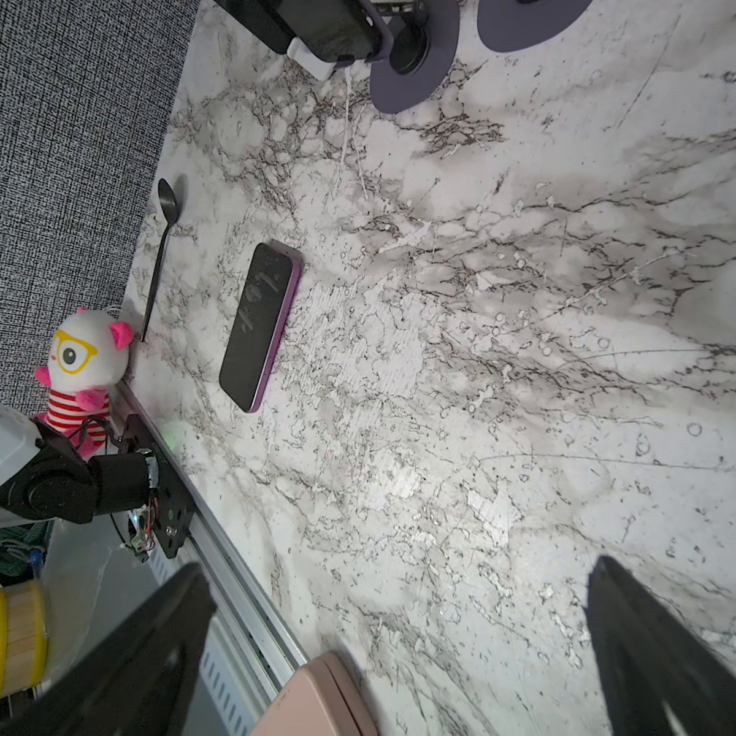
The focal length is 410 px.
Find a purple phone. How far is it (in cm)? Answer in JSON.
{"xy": [275, 269], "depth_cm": 38.1}
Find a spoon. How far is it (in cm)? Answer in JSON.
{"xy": [168, 203], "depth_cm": 53.7}
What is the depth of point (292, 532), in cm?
34.8
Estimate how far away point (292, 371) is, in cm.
36.7
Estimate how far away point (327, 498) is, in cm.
32.7
